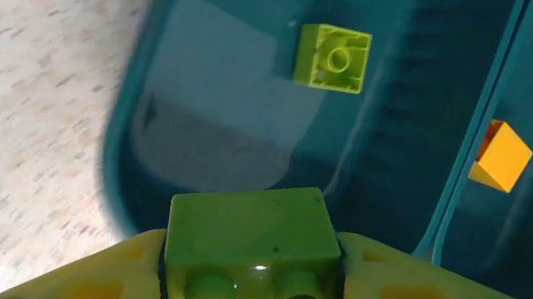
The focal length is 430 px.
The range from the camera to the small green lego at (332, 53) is 9 inches.
